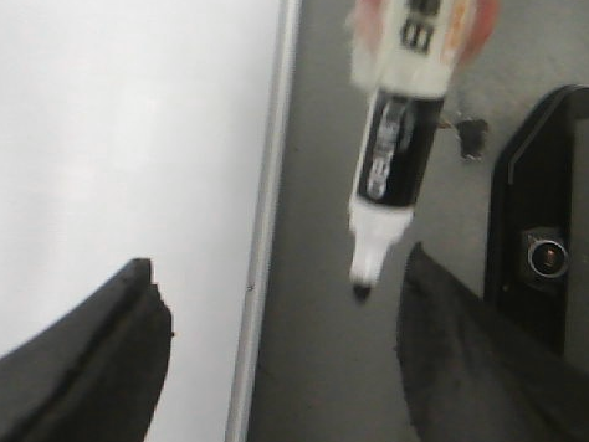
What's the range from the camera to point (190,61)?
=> 0.368 m
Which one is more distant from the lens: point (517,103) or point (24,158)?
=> Point (517,103)
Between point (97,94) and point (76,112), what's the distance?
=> 0.016 m
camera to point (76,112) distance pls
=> 0.341 m
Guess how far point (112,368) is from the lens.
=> 0.094 m
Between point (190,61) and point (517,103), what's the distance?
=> 0.799 m
